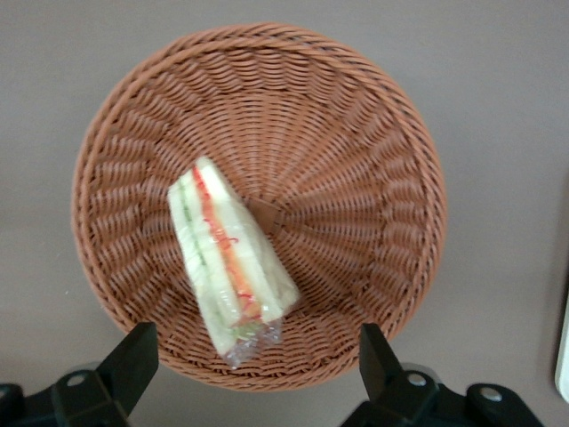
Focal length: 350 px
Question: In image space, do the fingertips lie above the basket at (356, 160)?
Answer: No.

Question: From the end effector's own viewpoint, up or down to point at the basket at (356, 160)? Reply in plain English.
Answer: Nudge it up.

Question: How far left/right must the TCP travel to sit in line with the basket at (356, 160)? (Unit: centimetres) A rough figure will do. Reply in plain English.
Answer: Maybe 7cm right.

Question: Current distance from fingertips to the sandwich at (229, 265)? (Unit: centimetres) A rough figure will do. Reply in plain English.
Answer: The sandwich at (229, 265) is 7cm away.

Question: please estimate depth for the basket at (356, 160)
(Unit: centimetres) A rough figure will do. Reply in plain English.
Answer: That's 30cm.

